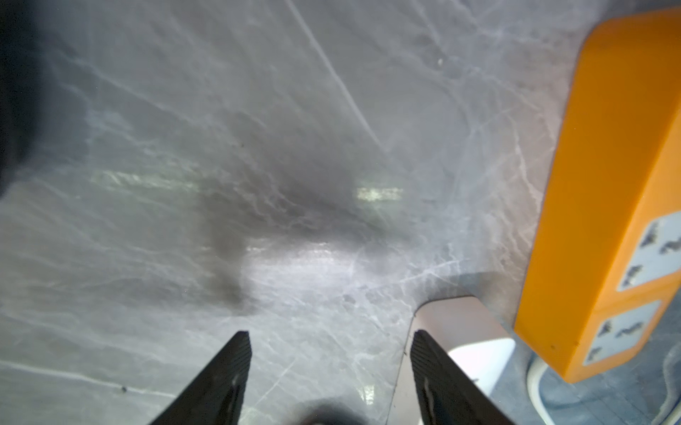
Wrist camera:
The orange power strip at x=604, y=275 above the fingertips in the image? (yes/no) Yes.
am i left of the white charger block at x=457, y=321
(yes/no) Yes.
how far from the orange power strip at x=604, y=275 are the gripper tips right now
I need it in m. 0.113 m.
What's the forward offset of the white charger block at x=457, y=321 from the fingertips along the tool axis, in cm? 1.8 cm.
